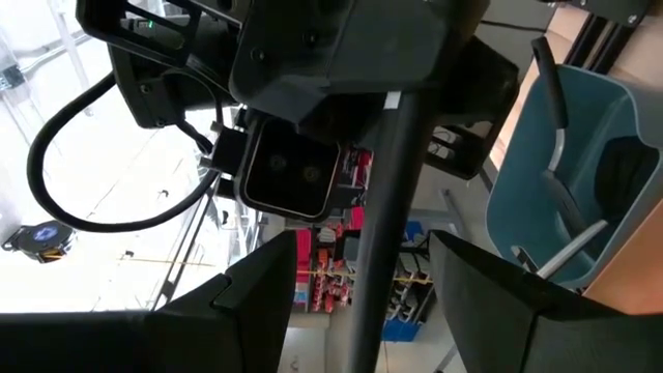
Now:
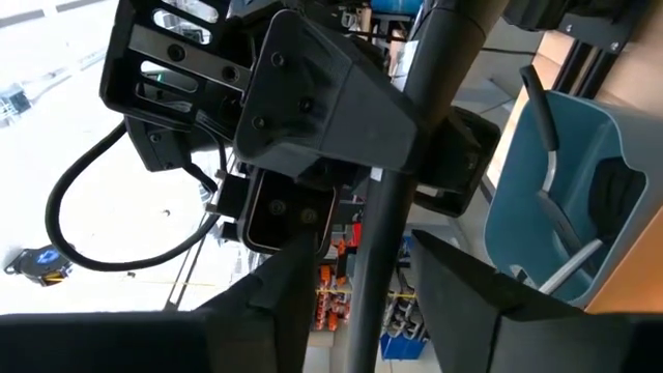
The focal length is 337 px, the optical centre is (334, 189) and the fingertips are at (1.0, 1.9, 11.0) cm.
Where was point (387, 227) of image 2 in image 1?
[402, 166]
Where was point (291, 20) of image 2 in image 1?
out of view
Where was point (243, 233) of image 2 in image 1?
[241, 190]
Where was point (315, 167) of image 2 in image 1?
[320, 110]
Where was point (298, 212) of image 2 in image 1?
[300, 170]
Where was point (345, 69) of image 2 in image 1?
out of view
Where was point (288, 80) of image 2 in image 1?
[291, 5]
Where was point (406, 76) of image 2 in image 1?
out of view
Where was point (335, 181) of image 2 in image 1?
[339, 135]
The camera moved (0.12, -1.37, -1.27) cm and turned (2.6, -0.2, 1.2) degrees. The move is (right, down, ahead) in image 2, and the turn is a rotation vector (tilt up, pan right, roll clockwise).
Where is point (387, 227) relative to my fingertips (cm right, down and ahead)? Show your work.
Same point in image 1: (402, 166)
Lens distortion: small
Without the rotation = (402, 166) rotated by (-2.6, 0.2, -1.2) degrees = (403, 180)
Shift in y = 180 - 227 = -47 px
Pixels from centre = 180 - 189 = -9 px
Depth = (focal length * move down - pixels from centre * move ahead) / shift = (337 * (-1.37) - (-9) * (-1.27)) / (-47) = (-461.69 - 11.43) / (-47) = -473.12 / (-47) = 10.1 cm
Right of the camera = (x - centre x) * depth / focal length = (387 - 334) * 10.1 / 337 = 1.6 cm
Down from the camera = (y - centre y) * depth / focal length = (227 - 189) * 10.1 / 337 = 1.1 cm
Offset = (right, down, depth) - fingertips = (1.6, 1.1, 10.1) - (1.0, 1.9, 11.0) = (0.6, -0.8, -0.9) cm
Would the fingertips close on that exact spot? maybe
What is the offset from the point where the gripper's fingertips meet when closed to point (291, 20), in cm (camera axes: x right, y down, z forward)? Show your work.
Same point in image 1: out of view, so can't triangulate
Estimated depth: about 11.7 cm
Right of the camera = (x - centre x) * depth / focal length = (291 - 334) * 11.7 / 337 = -1.5 cm
Down from the camera = (y - centre y) * depth / focal length = (20 - 189) * 11.7 / 337 = -5.9 cm
Offset = (right, down, depth) - fingertips = (-1.5, -5.9, 11.7) - (1.0, 1.9, 11.0) = (-2.5, -7.8, 0.7) cm
Would the fingertips close on that exact spot? no
